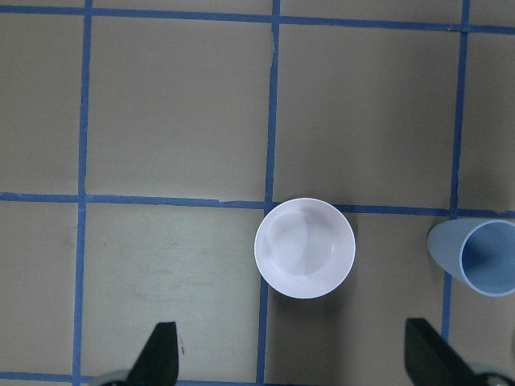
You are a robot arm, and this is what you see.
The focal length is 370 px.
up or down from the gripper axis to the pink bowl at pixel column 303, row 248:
down
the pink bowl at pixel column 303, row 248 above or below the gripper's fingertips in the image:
above
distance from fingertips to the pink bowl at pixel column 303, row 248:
32.3 cm
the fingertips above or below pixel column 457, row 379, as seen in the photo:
above
